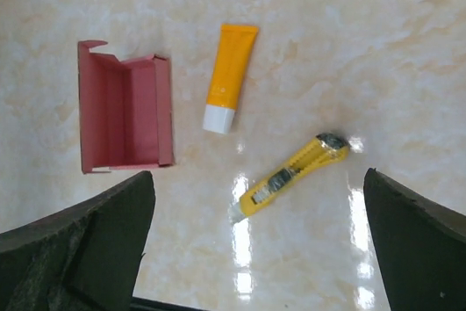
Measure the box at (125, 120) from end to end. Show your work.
Actual span ≈ 12.9 cm
Endpoints: (123, 62), (127, 168)
Span in the image = √((127 - 123)² + (168 - 62)²) = 106 px
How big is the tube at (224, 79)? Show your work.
Actual span ≈ 11.6 cm
Endpoints: (211, 130), (240, 25)
Span in the image = √((240 - 211)² + (130 - 25)²) = 109 px
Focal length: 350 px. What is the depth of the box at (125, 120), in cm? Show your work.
Depth = focal length × actual span / span in the image = 350 × 12.9 / 106 = 42.6 cm
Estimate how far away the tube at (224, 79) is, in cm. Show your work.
Depth = focal length × actual span / span in the image = 350 × 11.6 / 109 = 37.2 cm
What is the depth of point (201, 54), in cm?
39.5
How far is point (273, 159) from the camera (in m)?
0.355
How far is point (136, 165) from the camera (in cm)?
39.5
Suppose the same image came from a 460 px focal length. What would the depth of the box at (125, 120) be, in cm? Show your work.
Depth = focal length × actual span / span in the image = 460 × 12.9 / 106 = 56.0 cm
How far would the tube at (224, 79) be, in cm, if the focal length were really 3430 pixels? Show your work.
Depth = focal length × actual span / span in the image = 3430 × 11.6 / 109 = 365.0 cm
